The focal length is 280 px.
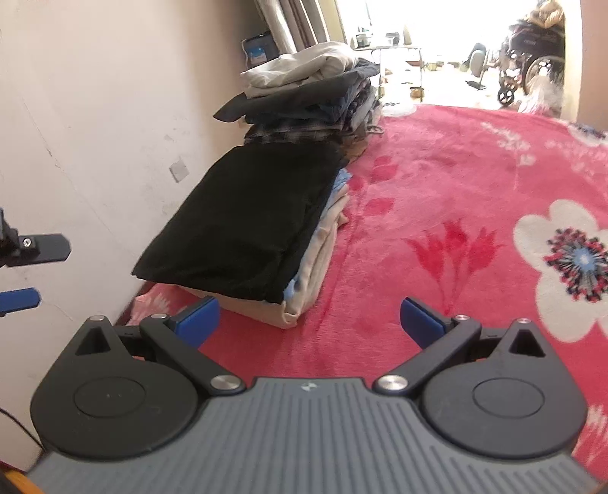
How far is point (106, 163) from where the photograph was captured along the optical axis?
848 mm

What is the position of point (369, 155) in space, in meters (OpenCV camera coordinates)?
(0.116, -0.156, 0.523)

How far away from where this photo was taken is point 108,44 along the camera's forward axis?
2.351ft

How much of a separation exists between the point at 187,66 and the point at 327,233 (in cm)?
124.0

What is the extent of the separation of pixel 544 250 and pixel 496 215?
8.7 cm

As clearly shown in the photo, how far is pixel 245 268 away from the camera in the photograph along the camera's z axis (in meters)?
0.253

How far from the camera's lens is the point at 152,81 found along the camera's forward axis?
3.109ft

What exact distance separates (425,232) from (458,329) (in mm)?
285

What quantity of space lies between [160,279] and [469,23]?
11.488ft

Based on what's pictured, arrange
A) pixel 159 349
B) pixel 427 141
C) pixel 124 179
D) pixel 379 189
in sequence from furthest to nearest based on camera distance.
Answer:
pixel 124 179, pixel 427 141, pixel 379 189, pixel 159 349

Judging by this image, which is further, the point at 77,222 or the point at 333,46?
the point at 77,222

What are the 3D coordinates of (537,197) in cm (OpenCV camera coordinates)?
(37.2, -6.4, 34.9)

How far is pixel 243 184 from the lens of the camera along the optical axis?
14.53 inches

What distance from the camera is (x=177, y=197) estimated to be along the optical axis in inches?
45.97

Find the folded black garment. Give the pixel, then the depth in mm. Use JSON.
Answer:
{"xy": [242, 225], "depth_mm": 293}

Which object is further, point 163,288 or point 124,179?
point 124,179

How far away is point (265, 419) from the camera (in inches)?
1.83

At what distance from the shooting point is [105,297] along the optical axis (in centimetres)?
88.2

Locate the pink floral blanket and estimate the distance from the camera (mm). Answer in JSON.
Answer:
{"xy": [475, 197], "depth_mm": 371}
